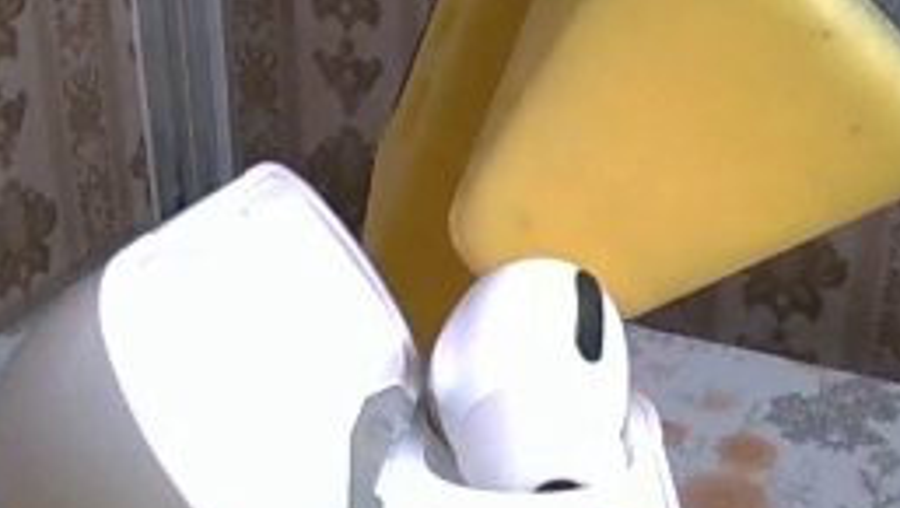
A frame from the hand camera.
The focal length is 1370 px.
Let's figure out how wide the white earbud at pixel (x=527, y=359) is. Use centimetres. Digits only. 1.4
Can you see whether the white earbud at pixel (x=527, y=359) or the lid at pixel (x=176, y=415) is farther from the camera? white earbud
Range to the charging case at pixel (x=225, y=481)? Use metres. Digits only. 0.064
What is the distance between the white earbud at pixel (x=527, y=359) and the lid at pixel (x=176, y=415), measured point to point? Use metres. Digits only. 0.033
